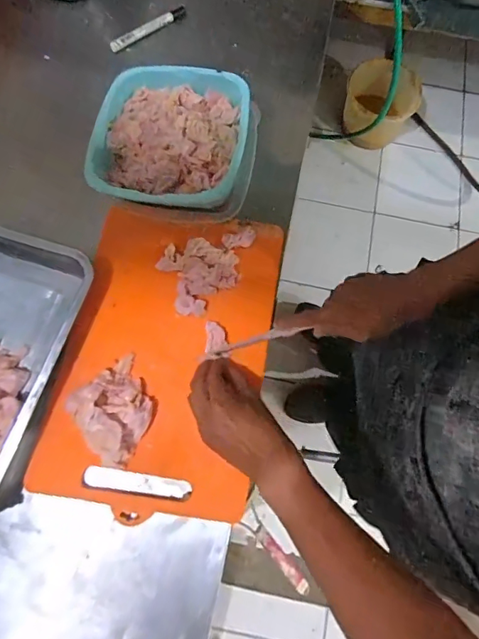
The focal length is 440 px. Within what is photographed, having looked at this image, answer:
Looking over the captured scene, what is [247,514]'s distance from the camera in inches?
22.71

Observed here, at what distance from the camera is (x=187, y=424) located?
58.4cm

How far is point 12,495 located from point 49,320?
0.192 m

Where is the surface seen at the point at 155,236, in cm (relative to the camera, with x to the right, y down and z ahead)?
(-11.4, -12.1, 60.7)

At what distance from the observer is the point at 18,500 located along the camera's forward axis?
59.0cm

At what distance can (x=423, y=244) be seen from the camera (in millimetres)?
1458

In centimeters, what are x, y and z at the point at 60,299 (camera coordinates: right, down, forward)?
(-23.3, -3.8, 62.0)

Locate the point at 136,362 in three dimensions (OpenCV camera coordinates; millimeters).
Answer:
(-124, 40, 588)

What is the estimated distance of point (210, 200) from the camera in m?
0.549

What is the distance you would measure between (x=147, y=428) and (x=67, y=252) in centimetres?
23.6

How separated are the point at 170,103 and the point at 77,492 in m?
0.498

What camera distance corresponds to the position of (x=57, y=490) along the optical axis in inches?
23.13

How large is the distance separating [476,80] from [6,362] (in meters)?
1.772

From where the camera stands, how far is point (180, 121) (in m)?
0.548

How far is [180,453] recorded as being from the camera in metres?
0.575

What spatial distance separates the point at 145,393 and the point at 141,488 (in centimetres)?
10.5

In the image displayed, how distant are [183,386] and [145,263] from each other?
6.53 inches

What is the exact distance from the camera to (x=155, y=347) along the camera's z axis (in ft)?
1.971
